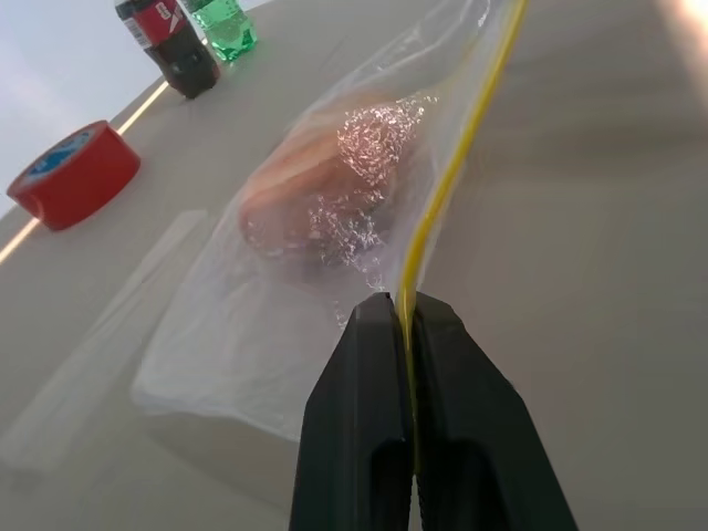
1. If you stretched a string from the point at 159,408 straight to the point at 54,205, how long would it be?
29.3 cm
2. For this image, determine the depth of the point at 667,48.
19.5 cm
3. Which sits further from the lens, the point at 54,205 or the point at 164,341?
the point at 54,205
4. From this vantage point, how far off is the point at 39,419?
20.9 cm
